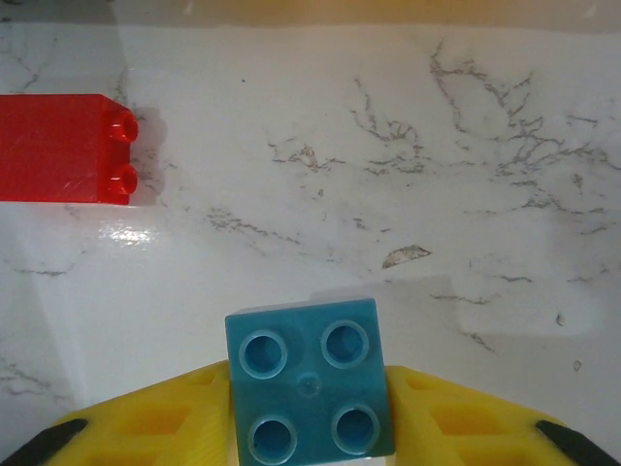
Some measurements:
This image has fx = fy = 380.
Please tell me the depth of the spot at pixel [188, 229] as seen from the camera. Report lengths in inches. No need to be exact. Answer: Roughly 5 in from the viewpoint.
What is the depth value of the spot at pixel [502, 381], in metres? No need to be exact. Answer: 0.11 m, roughly.
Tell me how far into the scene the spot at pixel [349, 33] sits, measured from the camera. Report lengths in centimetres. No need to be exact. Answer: 12 cm from the camera.
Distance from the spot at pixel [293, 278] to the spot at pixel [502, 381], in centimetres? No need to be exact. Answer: roughly 7 cm
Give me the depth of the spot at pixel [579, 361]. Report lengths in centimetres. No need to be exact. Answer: I'd estimate 11 cm.
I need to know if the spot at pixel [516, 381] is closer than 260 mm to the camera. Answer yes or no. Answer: Yes
